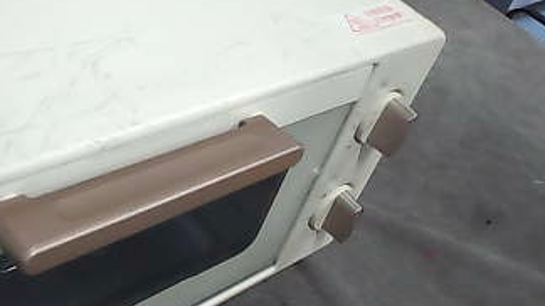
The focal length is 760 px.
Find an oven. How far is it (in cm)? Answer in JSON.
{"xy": [29, 31], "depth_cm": 30.7}
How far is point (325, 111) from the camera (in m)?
0.386
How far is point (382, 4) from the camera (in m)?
0.419
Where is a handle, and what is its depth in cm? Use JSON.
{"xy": [142, 190], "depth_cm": 27.7}
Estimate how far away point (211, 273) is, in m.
0.451
